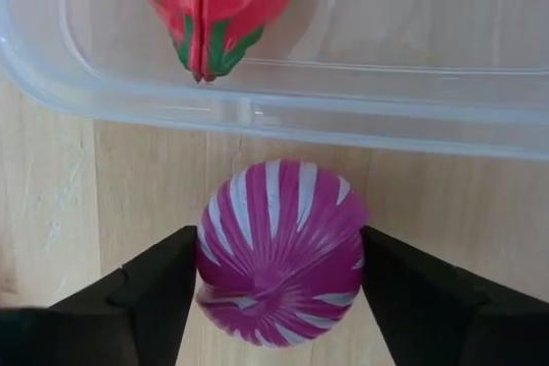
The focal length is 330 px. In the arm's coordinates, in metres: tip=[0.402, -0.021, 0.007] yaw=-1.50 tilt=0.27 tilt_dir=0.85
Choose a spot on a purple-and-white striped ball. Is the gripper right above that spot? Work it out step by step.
Purple-and-white striped ball: pixel (282, 254)
Where the gripper would land: (280, 243)
Error right in the image ~ 0.002 m
Error up in the image ~ 0.004 m
Image right, in the arm's axes = (cos(yaw), sin(yaw)) = (cos(-1.50), sin(-1.50)) = (0.071, -0.997)
Image up, in the arm's axes = (-sin(yaw), cos(yaw)) = (0.997, 0.071)
Move = error right * image right + error up * image up = 0.002 * (0.071, -0.997) + 0.004 * (0.997, 0.071) = (0.004, -0.002) m
Target = tip + move = (0.402, -0.021) + (0.004, -0.002) = (0.406, -0.023) m
Distance to move = sqrt(0.004**2 + (-0.002)**2) = 0.004 m
Lined up (within 0.02 m)? 0.004 < 0.02, so yes
